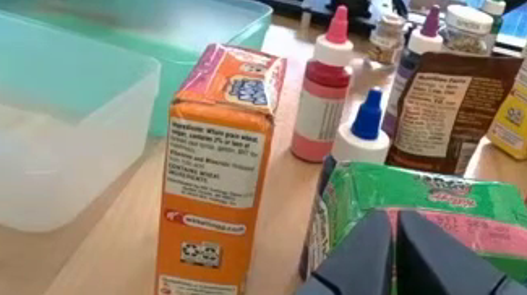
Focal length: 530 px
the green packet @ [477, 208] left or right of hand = right
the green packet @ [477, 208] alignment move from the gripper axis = 3.4 cm right, 2.4 cm down
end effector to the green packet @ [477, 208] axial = 5.7 cm
